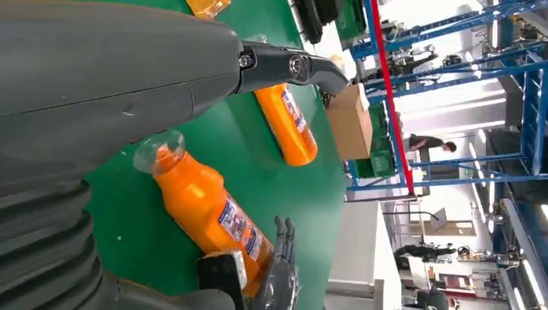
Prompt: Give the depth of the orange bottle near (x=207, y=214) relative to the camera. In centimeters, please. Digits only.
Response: 33.4

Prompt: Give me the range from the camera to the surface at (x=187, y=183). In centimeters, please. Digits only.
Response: 32.0

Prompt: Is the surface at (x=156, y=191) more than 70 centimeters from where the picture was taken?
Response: no

